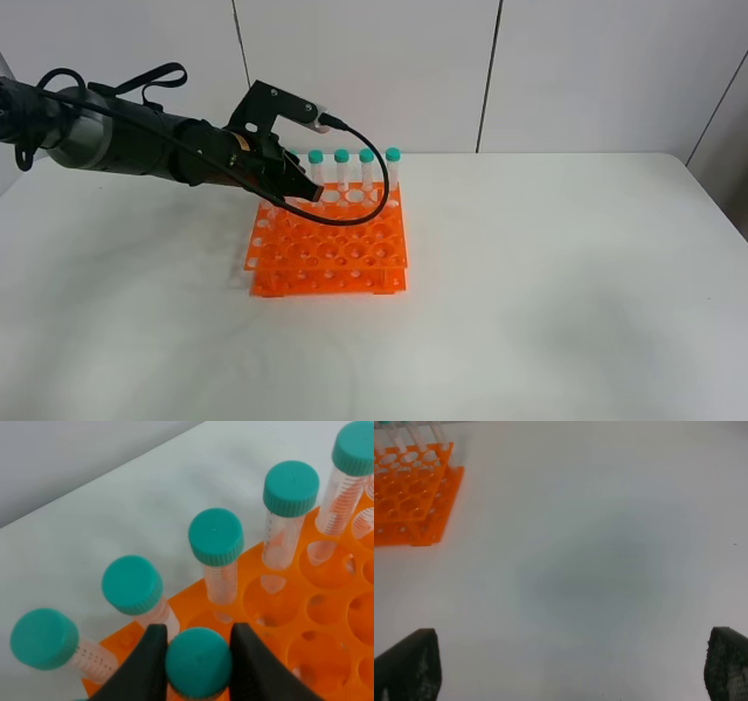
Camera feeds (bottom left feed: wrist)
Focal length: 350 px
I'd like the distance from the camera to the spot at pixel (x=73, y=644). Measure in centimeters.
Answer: roughly 11.9 centimeters
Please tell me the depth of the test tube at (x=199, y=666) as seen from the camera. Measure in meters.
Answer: roughly 0.106 meters
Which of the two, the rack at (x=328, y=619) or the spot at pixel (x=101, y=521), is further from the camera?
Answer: the spot at pixel (x=101, y=521)
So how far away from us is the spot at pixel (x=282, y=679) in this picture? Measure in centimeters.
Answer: roughly 8.6 centimeters
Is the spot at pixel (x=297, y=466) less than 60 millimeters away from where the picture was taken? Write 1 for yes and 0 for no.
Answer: 0
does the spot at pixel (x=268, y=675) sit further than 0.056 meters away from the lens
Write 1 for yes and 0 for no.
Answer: 1
